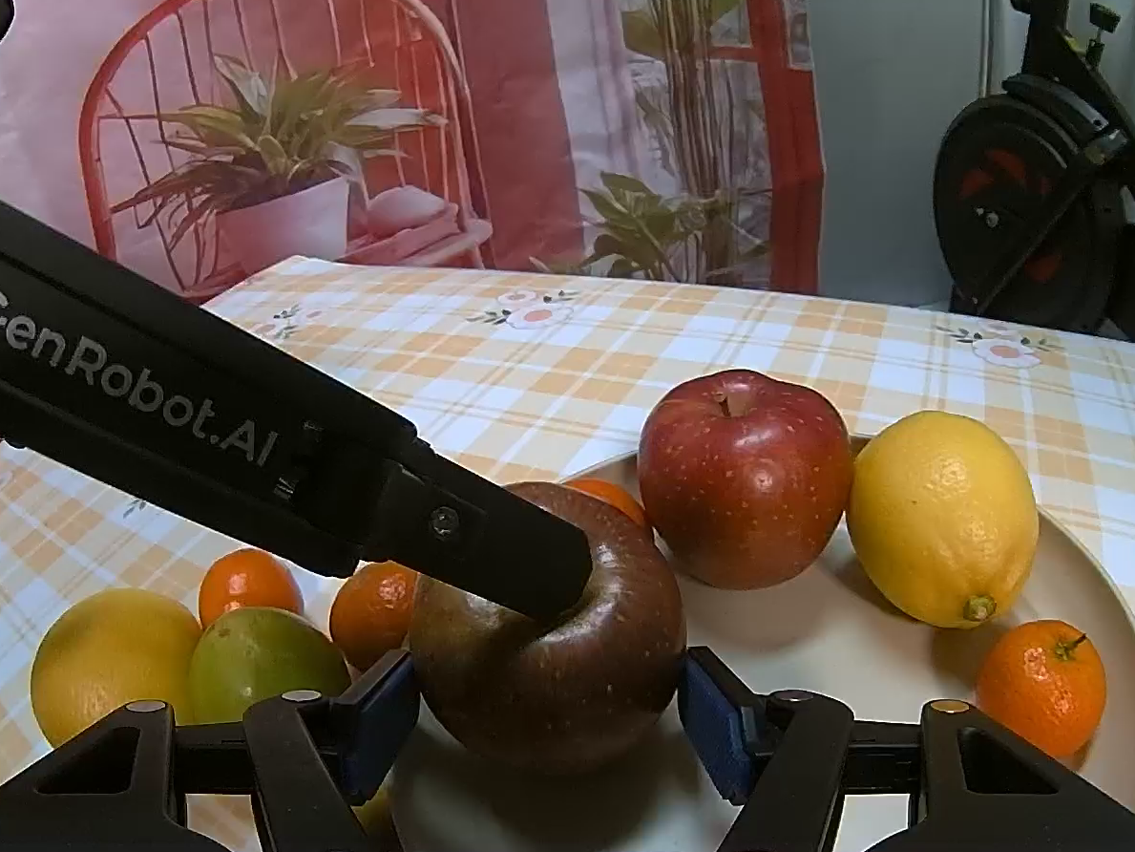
If you swept your gaze across the photo from one side edge to the other, which edge, right or left, should you start from to reach the red apple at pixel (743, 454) as early as possible? right
Interpolating halfway from the yellow lemon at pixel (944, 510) toward the red apple, is the new point to the left or right of where you started? left
If a marble started at the yellow lemon and rolled straight toward the left edge of the photo, would it cross the photo's centre line? yes
